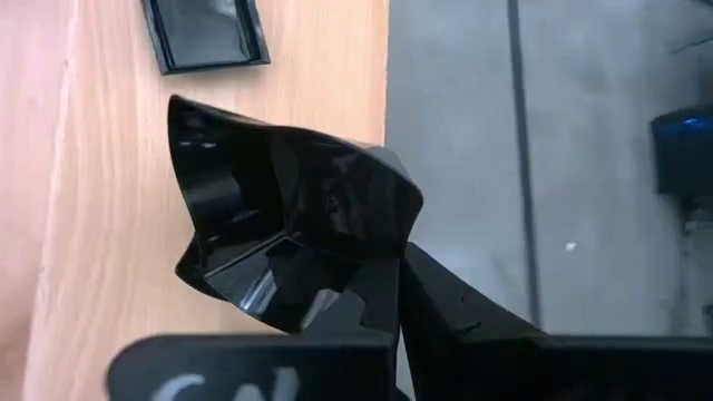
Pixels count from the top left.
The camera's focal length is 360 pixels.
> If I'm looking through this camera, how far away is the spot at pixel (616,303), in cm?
approx. 191.6 cm
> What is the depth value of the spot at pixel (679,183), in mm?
approx. 2047 mm
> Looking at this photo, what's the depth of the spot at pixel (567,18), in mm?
approx. 1819 mm
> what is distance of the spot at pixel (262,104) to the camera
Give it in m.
approx. 0.249 m
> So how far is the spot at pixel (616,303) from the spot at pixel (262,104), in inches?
approx. 90.3 in
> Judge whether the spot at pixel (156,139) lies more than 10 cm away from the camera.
yes
